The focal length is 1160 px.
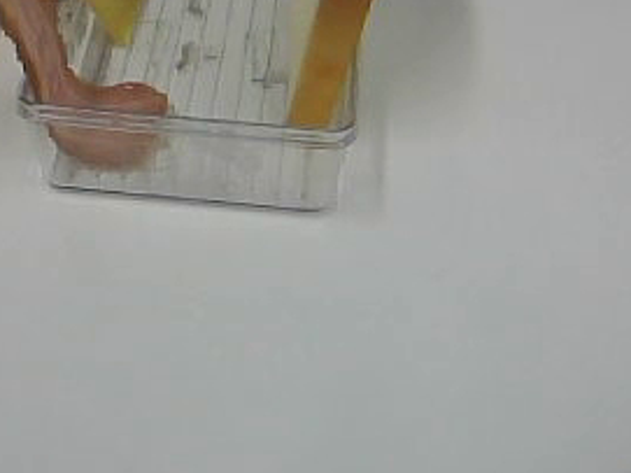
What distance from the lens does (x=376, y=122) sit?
0.519 metres

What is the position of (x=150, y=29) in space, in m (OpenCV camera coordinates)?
(-0.079, -0.099, 0.551)

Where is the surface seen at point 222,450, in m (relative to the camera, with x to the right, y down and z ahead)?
(-0.032, 0.074, 0.401)

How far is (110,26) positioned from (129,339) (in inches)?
6.67

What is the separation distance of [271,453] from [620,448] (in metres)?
0.121

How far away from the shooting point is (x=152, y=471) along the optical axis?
39.3 centimetres

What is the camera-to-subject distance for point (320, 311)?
0.446 m

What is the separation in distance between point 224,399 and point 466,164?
6.28 inches

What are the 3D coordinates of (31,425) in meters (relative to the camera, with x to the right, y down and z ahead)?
(-0.100, 0.066, 0.402)

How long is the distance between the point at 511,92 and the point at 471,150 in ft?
0.144

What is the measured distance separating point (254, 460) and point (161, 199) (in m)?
0.129

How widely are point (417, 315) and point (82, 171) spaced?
14.8cm

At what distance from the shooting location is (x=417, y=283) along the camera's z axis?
1.507ft

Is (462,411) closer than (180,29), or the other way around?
(462,411)

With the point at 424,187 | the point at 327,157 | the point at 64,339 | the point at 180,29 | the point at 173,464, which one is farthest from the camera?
the point at 180,29

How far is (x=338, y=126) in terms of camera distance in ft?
1.483

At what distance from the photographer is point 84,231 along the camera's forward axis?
464 millimetres

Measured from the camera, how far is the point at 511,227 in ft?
1.584

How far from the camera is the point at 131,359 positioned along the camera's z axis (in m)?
0.423

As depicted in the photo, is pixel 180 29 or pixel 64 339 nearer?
pixel 64 339

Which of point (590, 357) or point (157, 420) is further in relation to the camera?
point (590, 357)

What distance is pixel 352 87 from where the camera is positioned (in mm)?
476

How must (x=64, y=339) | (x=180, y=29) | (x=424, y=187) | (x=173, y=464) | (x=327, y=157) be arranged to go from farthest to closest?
(x=180, y=29)
(x=424, y=187)
(x=327, y=157)
(x=64, y=339)
(x=173, y=464)
